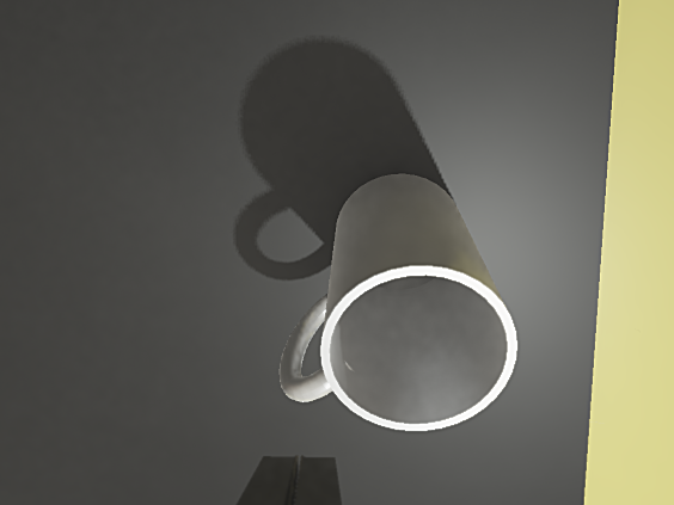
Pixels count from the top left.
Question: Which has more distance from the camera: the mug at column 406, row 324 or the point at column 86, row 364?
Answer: The point at column 86, row 364.

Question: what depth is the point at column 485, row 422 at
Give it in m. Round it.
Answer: About 0.33 metres.

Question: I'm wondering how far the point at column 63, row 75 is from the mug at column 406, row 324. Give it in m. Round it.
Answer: About 0.20 metres.

